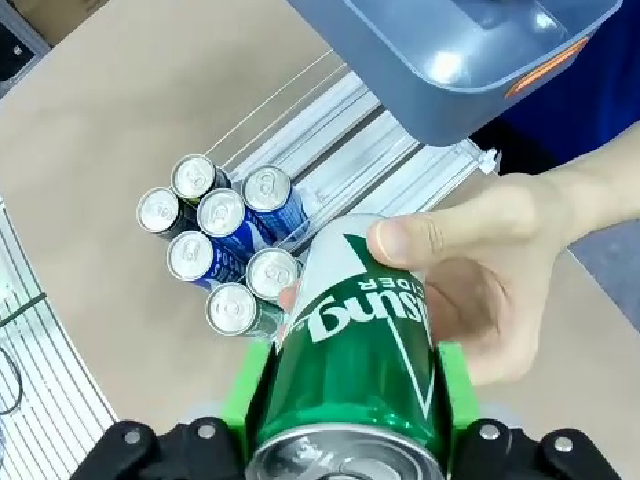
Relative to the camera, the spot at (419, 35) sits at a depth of 37.7 cm.
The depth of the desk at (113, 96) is 73.1 cm.
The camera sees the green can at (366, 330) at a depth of 12.3 cm.
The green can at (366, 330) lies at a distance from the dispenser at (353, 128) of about 55.9 cm.
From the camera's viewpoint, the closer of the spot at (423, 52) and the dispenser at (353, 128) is the spot at (423, 52).
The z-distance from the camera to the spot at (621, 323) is 54.7 cm.
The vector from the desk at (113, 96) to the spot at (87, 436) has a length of 57.1 cm.
